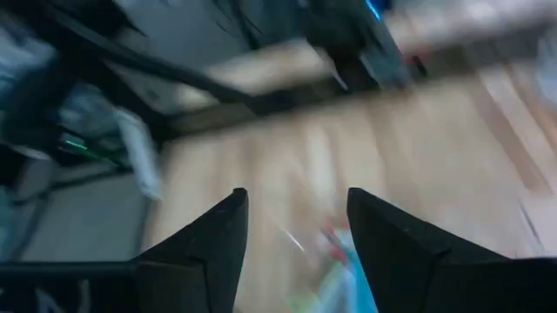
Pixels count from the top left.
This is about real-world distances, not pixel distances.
Query: I'd like to know the distance between point (501,174) and point (118,112). Tell me briefly.
Result: 0.559 m or so.
Query: How far off is point (350,171) from whoever took this picture? Answer in a sentence.
Result: I'd say 0.404 m.
Query: How much distance lies between point (266,210) and point (357,80), point to point? Answer in a sentence.
Result: My estimate is 0.246 m.
Query: distance camera point (357,80)
Tell me briefly.
Result: Roughly 0.447 m from the viewpoint.
Query: Could you check if point (452,56) is closer to the camera than 0.2 m? Answer yes or no.
Result: no
Query: Which is further off, point (266,210) or point (375,227)? Answer in a sentence.
Result: It's point (266,210).
